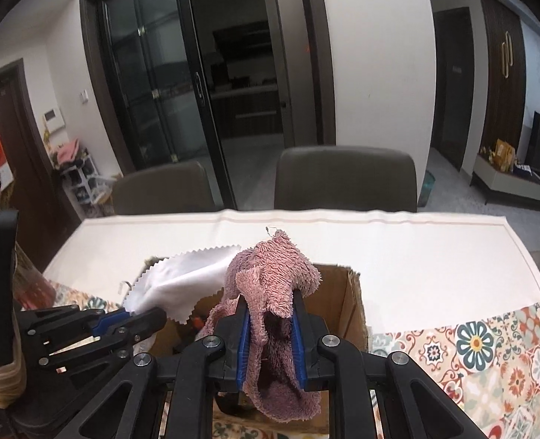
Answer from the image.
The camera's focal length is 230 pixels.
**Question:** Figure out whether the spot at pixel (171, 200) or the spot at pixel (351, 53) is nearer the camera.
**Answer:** The spot at pixel (171, 200) is nearer the lens.

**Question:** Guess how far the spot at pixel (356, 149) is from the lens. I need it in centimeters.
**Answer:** 53.7 cm from the camera.

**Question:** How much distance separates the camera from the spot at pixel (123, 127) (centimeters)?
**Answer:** The depth is 139.1 cm.

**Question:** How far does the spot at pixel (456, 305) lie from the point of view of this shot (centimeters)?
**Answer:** About 27.6 cm from the camera.

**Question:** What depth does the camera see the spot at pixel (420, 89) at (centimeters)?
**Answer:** The depth is 89.5 cm.

